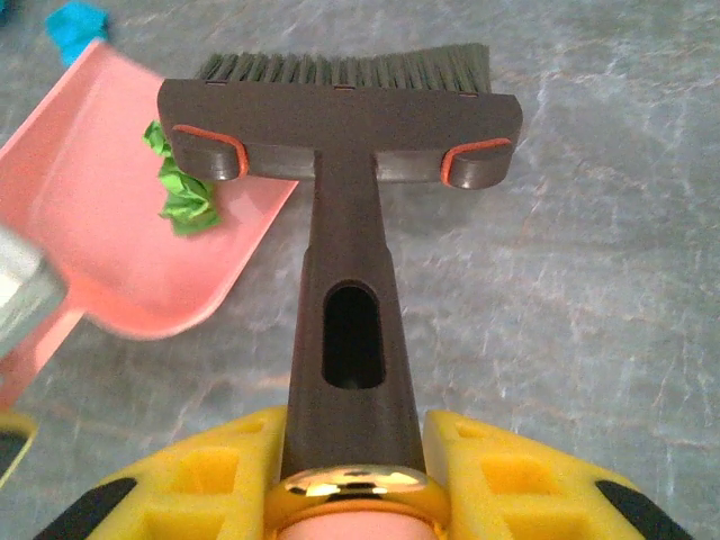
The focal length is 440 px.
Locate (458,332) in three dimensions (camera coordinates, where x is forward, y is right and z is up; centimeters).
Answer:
(22.6, 4.8, -3.4)

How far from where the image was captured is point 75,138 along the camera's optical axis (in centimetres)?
25.5

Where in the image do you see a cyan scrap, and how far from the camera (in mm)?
(77, 25), 248 mm

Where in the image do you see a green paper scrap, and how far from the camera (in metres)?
(180, 189), 0.222 metres

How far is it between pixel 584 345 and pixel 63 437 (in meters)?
0.287

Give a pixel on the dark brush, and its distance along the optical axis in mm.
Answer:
(343, 124), 165 mm

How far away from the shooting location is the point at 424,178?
6.38 inches

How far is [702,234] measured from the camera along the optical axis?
0.216 m

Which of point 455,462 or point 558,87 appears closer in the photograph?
point 455,462

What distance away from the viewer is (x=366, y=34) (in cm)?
24.1

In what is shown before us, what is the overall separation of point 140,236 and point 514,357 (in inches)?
8.41

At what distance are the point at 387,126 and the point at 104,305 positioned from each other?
0.586 feet

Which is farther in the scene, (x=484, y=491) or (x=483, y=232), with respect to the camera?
(x=483, y=232)

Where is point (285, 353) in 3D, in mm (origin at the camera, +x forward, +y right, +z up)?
(235, -42, -47)

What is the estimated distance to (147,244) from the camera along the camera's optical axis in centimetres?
24.6

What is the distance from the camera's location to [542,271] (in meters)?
0.223

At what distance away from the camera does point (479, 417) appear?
0.730ft

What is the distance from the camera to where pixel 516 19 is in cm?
23.2

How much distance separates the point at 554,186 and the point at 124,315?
233 mm

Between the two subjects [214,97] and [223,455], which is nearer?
[223,455]
